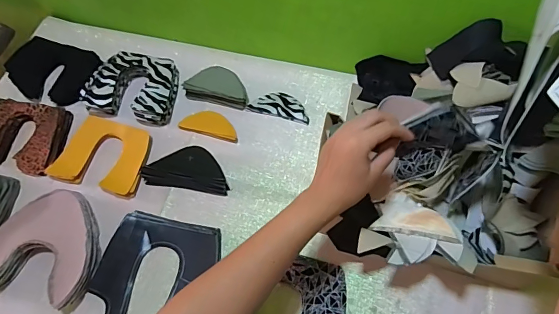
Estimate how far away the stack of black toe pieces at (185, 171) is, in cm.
66.4
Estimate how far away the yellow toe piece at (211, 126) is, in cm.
70.6
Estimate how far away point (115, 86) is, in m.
0.705
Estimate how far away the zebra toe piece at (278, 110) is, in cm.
72.6
